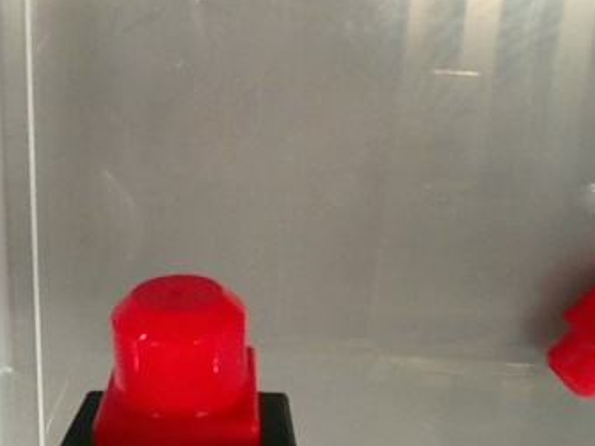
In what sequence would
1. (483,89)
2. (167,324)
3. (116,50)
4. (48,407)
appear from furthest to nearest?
(48,407) > (483,89) > (116,50) > (167,324)

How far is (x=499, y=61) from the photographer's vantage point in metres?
0.291

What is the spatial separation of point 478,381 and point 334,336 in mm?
74

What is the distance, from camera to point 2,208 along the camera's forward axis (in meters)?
0.290

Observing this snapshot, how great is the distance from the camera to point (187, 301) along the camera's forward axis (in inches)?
5.28

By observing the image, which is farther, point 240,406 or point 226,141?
point 226,141

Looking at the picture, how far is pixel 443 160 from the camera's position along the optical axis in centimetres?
30.2

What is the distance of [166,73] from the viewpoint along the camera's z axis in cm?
27.7

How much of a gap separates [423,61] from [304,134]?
0.057 metres

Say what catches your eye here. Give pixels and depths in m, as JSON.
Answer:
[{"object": "red block", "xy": [176, 432], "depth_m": 0.129}]

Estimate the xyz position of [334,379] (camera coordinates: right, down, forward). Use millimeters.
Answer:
(17, 74, 332)

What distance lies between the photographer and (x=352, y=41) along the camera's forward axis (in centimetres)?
28.1

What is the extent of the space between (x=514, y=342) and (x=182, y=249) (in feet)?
0.530

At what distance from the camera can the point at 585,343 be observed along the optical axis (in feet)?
1.029

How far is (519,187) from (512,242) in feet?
0.084

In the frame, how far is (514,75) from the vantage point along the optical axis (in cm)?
29.3

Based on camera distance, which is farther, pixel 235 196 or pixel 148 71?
pixel 235 196

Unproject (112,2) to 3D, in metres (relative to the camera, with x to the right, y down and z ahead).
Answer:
(-0.074, -0.088, 0.265)
